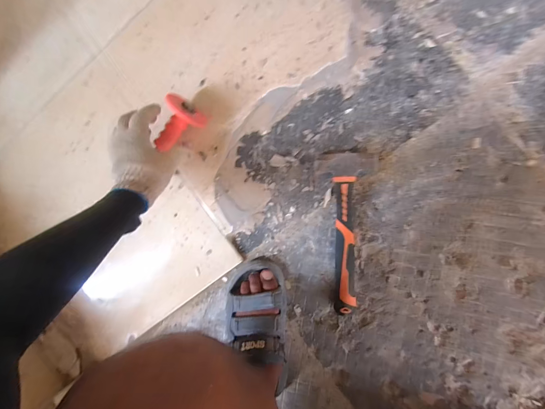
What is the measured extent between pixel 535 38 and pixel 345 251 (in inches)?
17.90

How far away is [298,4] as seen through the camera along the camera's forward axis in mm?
469

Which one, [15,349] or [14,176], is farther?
[14,176]

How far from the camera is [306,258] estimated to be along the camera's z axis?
50.7 centimetres

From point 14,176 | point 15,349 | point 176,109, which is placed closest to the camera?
point 15,349

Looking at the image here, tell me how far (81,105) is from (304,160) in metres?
0.466

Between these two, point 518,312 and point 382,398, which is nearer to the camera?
point 518,312

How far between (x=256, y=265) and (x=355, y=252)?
0.606 ft

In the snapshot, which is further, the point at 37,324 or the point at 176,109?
the point at 176,109

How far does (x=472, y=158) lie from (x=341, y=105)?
237 millimetres

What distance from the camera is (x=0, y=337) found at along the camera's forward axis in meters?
0.223

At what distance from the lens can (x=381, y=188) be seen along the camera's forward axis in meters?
0.478

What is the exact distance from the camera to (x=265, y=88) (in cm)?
48.7

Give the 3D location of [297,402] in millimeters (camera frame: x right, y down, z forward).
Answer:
(49, 385, 524)

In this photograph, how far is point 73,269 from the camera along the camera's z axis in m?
0.290

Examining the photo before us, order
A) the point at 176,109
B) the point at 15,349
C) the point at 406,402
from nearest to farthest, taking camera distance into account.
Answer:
the point at 15,349, the point at 176,109, the point at 406,402

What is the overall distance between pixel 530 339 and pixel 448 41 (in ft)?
1.721

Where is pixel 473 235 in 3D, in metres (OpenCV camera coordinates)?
(0.346, 0.053, 0.463)

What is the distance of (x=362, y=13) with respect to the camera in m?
0.461

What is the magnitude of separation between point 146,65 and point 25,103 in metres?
0.288

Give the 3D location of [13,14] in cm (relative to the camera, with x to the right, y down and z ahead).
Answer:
(-54.4, -39.9, 56.5)

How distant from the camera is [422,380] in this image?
49.4 cm

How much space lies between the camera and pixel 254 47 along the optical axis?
48.6 cm
